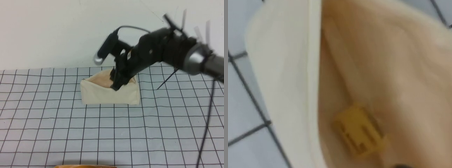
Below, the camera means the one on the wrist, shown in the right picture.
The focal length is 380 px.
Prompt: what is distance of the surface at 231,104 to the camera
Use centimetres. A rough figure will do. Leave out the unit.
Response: 26

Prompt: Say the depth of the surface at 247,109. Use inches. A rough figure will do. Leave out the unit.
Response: 10

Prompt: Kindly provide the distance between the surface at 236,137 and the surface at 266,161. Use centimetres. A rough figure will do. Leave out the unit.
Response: 3

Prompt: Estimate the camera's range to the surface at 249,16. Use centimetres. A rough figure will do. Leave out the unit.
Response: 28

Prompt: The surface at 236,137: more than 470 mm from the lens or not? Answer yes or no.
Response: No

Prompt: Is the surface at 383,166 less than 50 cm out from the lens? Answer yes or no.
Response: Yes

